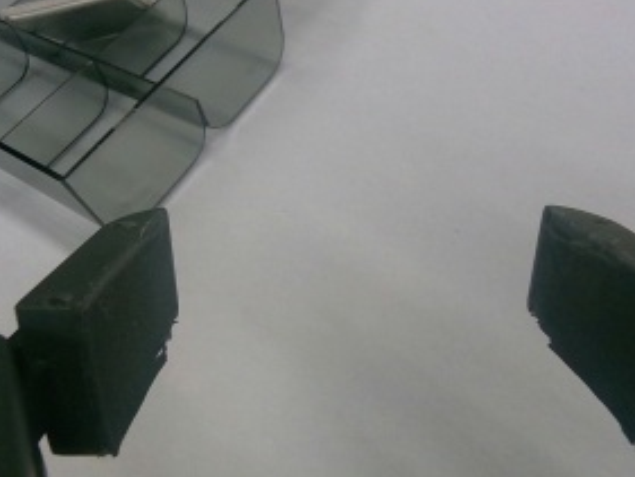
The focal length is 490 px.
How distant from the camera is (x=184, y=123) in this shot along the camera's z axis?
0.642ft

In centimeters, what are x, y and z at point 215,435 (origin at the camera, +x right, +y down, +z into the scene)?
(-3.2, 6.2, 15.5)

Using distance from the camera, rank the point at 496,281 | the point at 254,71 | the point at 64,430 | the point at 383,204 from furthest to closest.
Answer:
the point at 254,71 → the point at 383,204 → the point at 496,281 → the point at 64,430

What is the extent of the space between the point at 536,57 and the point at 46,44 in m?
0.230

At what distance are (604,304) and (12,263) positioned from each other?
206mm

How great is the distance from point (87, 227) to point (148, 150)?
0.046m

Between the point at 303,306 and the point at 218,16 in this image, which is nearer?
the point at 303,306

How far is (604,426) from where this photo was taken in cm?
14.5

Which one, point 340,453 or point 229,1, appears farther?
point 229,1

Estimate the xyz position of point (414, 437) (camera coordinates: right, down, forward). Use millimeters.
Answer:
(30, 60, 148)

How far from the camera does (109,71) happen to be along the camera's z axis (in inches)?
8.53

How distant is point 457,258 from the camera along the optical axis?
0.178 meters

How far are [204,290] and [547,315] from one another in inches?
4.83

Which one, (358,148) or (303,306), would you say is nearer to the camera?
(303,306)

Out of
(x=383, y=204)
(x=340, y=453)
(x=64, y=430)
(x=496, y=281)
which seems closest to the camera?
(x=64, y=430)

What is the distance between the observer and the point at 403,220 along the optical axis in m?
0.189

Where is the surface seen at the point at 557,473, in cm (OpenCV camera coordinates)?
(6.8, 6.7, 13.8)

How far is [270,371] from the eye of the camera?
164 millimetres

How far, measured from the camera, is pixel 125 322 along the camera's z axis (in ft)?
0.252

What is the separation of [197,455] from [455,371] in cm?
8.5

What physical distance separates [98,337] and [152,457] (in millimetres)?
103

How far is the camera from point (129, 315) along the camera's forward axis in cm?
7.8

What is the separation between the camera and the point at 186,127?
19.8 cm
